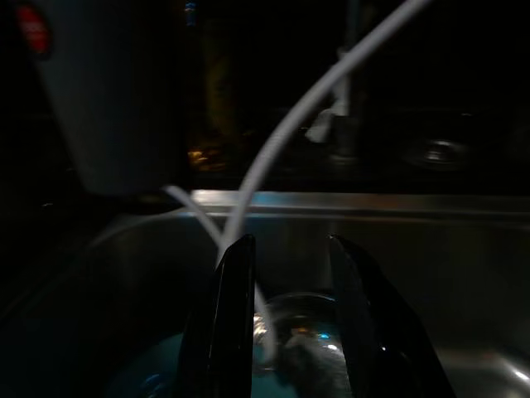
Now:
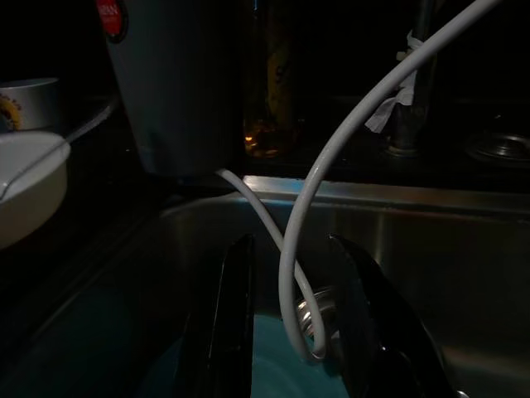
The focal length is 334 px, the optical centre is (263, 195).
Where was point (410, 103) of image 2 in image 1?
[344, 113]
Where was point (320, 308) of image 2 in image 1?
[272, 319]
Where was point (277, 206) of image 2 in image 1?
[226, 220]
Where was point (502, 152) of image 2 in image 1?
[431, 156]
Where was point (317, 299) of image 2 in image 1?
[270, 310]
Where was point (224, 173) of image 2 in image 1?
[169, 189]
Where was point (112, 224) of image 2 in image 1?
[48, 248]
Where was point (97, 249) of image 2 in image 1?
[30, 277]
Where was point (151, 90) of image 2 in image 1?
[87, 108]
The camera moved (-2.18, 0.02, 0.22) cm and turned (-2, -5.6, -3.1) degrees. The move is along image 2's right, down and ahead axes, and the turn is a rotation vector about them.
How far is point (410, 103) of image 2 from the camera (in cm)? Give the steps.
Same point in image 1: (344, 113)
Lens distortion: small
Without the rotation = (344, 113) rotated by (2, 5.6, 3.1) degrees = (385, 103)
Shift in x = 385 - 410 = -25 px
Pixels from centre = 385 - 263 = 122 px
Depth = (focal length * move right - pixels from centre * move ahead) / shift = (334 * (-2.18) - 122 * 0.22) / (-25) = (-728.12 - 26.84) / (-25) = -754.96 / (-25) = 30.2 cm
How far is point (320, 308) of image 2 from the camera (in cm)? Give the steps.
Same point in image 1: (272, 319)
Lens distortion: small
Without the rotation = (272, 319) rotated by (2, 5.6, 3.1) degrees = (298, 308)
Shift in x = 298 - 320 = -22 px
Pixels from centre = 298 - 263 = 35 px
Depth = (focal length * move right - pixels from centre * move ahead) / shift = (334 * (-2.18) - 35 * 0.22) / (-22) = (-728.12 - 7.7) / (-22) = -735.82 / (-22) = 33.4 cm
